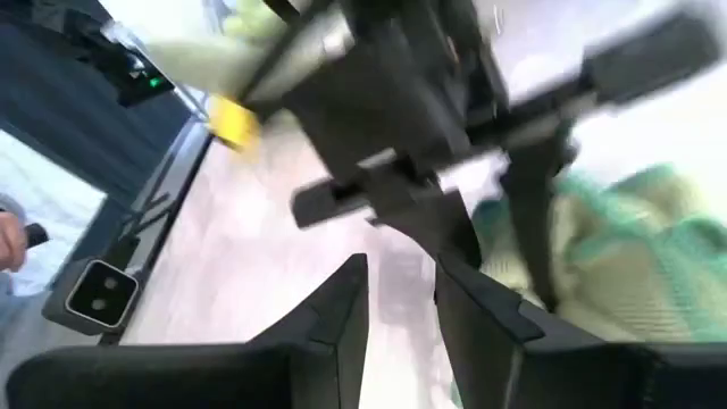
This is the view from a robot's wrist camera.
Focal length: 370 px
Input: the depth at the point at <376, 140> in inches? Number only.
Output: 4.8
Input: farther from camera: the point at <222, 231> than the point at <408, 148>? Reply YES or NO.
Output: YES
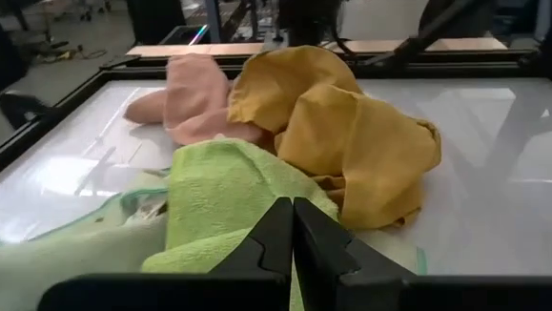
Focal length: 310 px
Input: the depth at the point at <14, 305> in inches? Number only.
Output: 7.0
Input: farther from camera: the point at <35, 64> than the point at <435, 146>? Reply YES or NO.
Output: YES
